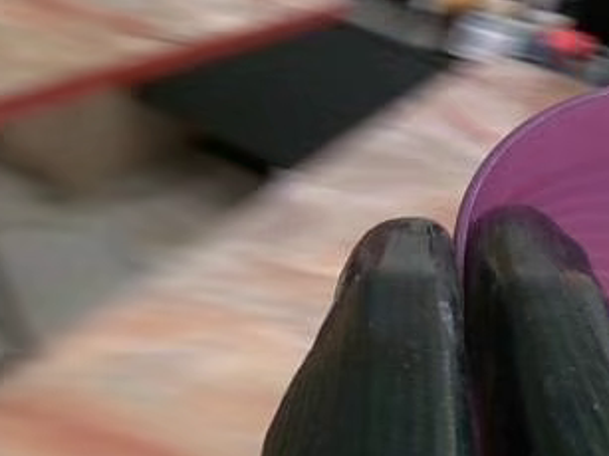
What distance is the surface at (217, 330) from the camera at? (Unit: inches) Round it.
14
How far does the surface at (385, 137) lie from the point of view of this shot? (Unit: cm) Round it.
60
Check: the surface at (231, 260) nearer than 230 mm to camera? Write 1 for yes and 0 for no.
0
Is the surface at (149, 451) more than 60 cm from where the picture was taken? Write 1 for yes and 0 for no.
0
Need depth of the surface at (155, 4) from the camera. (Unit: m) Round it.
0.82
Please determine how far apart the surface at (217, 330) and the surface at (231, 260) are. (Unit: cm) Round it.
6
